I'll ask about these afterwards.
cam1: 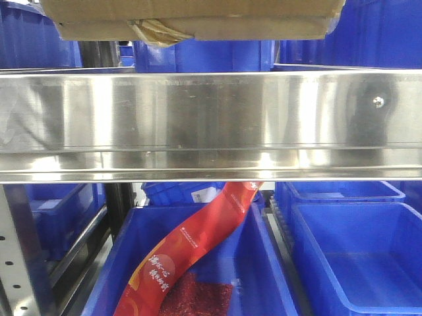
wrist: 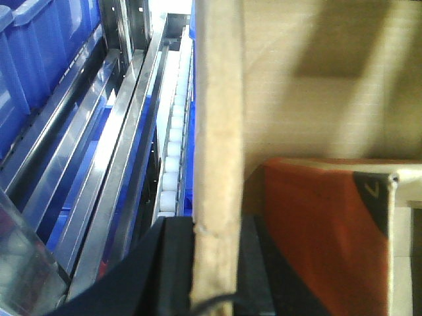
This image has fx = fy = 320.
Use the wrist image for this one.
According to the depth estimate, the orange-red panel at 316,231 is 0.193 meters from the camera.
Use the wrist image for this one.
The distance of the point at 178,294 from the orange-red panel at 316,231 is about 0.137 meters.
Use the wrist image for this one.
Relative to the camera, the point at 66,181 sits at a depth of 0.458 meters.
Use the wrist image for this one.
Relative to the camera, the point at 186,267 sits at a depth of 0.084 meters.
